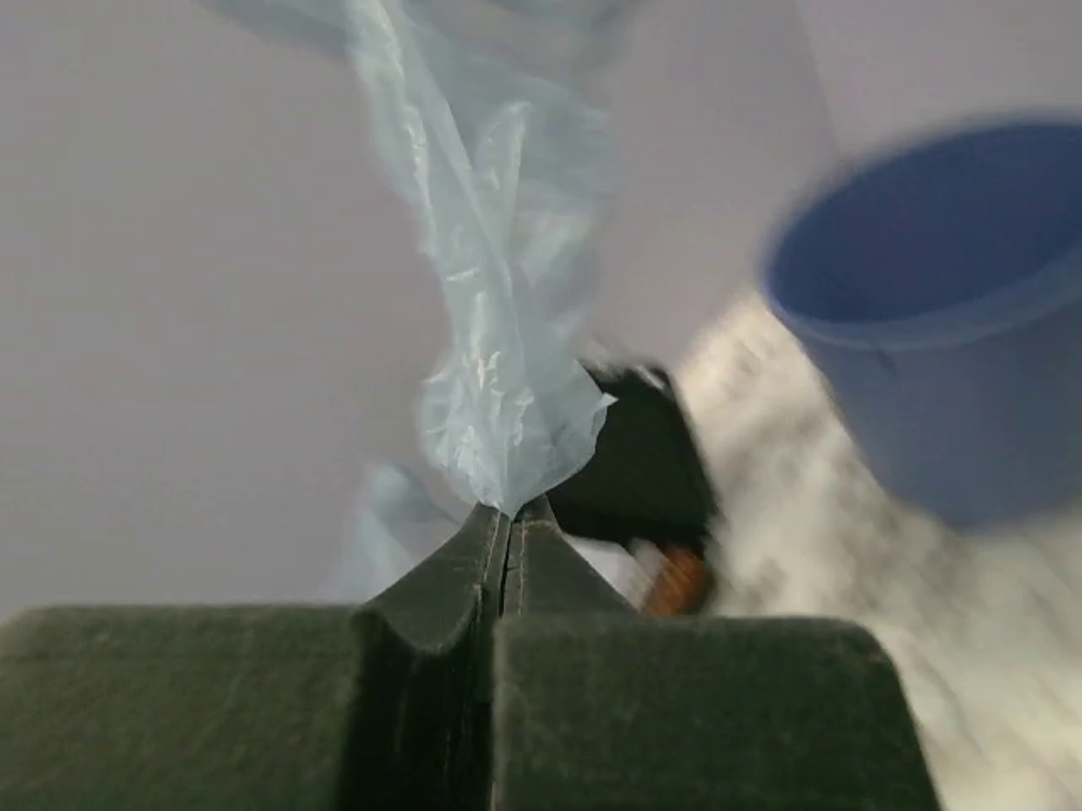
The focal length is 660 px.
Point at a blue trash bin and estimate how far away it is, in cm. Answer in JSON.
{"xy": [925, 283], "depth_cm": 61.8}
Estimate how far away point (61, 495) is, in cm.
60.9
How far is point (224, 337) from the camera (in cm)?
64.6
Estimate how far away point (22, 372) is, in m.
0.565
